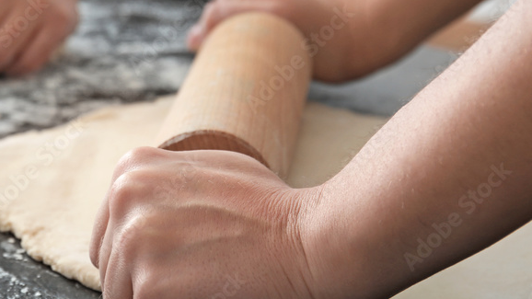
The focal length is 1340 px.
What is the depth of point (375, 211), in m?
0.70
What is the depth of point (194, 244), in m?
0.74
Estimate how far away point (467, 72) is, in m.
0.70
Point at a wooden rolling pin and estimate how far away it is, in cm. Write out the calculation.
Pixel: (244, 91)
Opposite edges: (205, 148), (290, 25)
Size in the image = sqrt((290 - 205)^2 + (148 - 25)^2) = 150 px
True size: about 10.3 cm
Distance from the camera = focal length * true size / size in the image = 1340 * 10.3 / 150 = 92.0 cm
